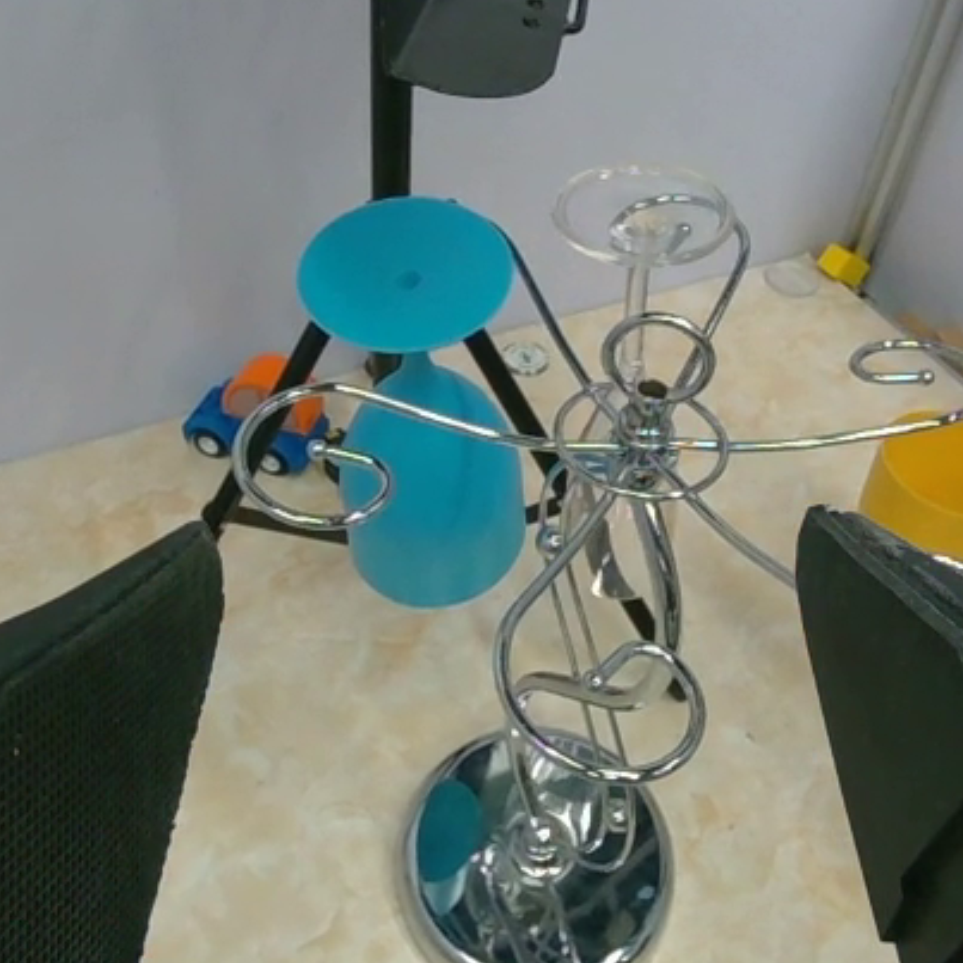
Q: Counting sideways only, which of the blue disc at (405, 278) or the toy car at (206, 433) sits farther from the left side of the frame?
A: the blue disc
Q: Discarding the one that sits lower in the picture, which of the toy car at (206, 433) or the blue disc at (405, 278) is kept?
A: the blue disc
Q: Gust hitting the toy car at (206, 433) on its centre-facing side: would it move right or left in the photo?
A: left
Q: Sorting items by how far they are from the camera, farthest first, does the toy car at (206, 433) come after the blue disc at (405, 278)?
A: no
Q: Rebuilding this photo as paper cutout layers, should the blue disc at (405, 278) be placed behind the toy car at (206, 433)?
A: no
